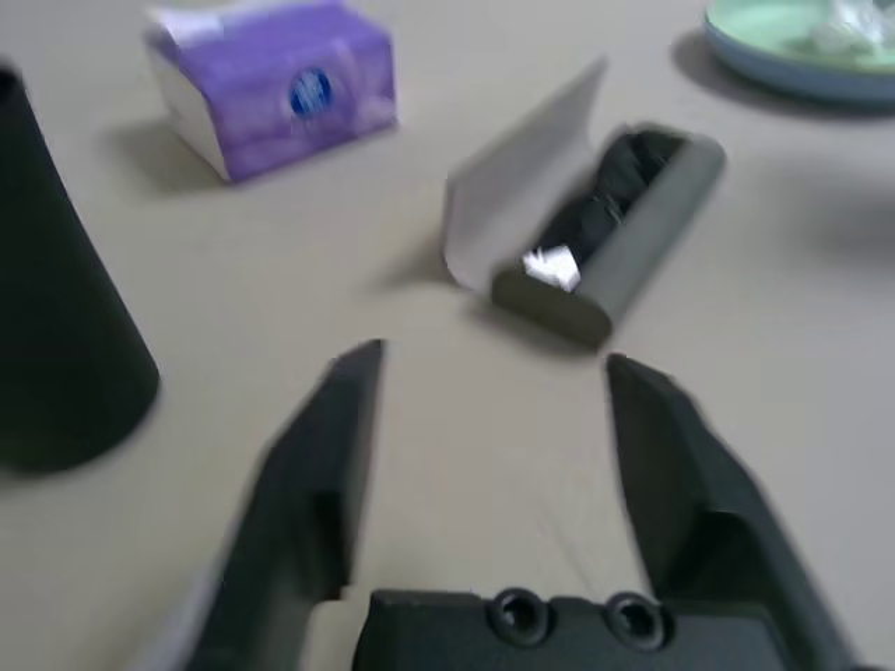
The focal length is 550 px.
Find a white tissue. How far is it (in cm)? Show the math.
Location: (554, 266)
Edges: (525, 268), (578, 268)
Apparent size = 578 − 525 = 53 px
True size ≈ 2.2 cm
Depth = focal length × true size / apparent size = 550 × 2.2 / 53 = 22.8 cm
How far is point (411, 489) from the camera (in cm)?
19.3
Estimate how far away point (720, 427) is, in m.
0.21
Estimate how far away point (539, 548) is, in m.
0.18
